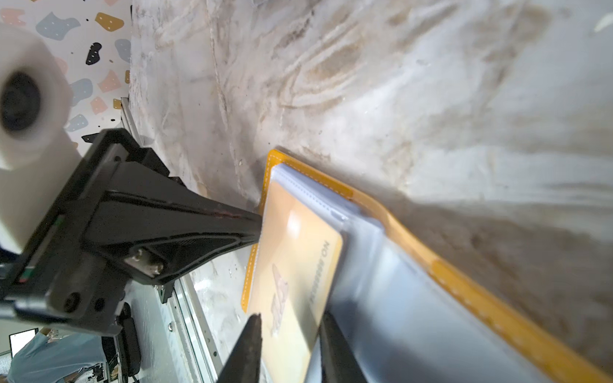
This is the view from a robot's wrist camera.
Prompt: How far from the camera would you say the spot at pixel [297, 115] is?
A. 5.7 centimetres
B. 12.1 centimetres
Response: B

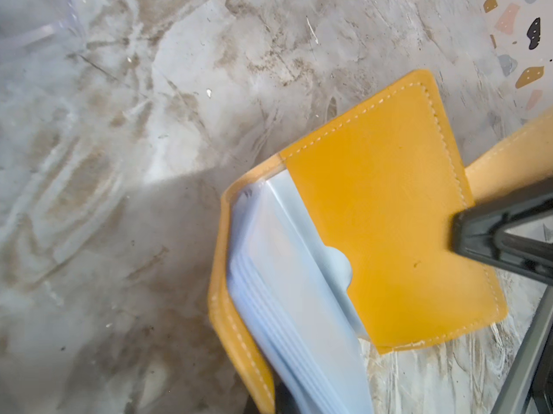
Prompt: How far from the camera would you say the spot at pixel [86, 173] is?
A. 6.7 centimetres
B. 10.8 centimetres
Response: B

